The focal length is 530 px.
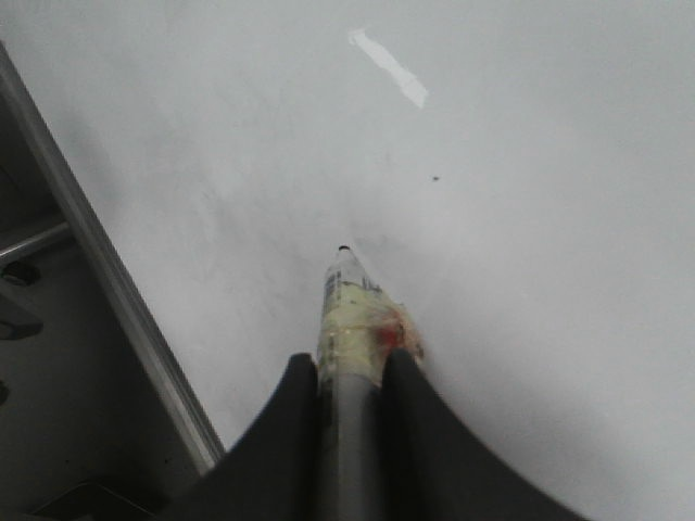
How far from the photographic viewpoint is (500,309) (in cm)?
18.6

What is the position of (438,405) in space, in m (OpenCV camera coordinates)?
(0.015, 0.026, 0.090)

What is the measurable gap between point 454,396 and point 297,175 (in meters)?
0.112

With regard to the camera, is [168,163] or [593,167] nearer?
[593,167]

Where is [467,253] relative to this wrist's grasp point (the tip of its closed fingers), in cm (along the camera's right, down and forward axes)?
(4.1, -3.0, 7.5)

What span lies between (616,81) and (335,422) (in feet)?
0.450

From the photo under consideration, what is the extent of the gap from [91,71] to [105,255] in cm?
10.9

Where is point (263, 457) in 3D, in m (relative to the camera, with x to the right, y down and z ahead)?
(-0.012, 0.029, 0.075)

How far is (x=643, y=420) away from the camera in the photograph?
0.537 ft

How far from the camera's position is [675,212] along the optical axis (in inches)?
6.20

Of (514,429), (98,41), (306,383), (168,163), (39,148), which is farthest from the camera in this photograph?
(39,148)

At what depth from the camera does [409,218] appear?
0.669 ft

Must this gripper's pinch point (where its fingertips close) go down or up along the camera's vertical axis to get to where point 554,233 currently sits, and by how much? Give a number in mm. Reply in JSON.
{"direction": "up", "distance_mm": 37}

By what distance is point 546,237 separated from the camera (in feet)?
0.581

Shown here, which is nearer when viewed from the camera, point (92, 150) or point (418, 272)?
point (418, 272)

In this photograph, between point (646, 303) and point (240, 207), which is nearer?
point (646, 303)

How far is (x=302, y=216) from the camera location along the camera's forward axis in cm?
23.1

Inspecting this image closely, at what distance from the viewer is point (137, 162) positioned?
0.957ft

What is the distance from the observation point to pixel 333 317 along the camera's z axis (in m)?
0.131

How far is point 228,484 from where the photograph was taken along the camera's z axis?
0.224 ft

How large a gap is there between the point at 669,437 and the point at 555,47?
0.414 feet

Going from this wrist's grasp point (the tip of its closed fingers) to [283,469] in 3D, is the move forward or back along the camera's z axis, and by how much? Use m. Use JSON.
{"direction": "back", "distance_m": 0.045}

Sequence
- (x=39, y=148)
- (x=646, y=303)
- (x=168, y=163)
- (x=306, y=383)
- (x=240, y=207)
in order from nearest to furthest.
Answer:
(x=306, y=383)
(x=646, y=303)
(x=240, y=207)
(x=168, y=163)
(x=39, y=148)

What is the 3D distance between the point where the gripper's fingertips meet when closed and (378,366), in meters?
0.008

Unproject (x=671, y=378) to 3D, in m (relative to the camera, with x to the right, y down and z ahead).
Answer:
(0.095, 0.038, 0.160)

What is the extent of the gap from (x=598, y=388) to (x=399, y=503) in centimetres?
10.7

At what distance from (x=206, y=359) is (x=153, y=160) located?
0.109 metres
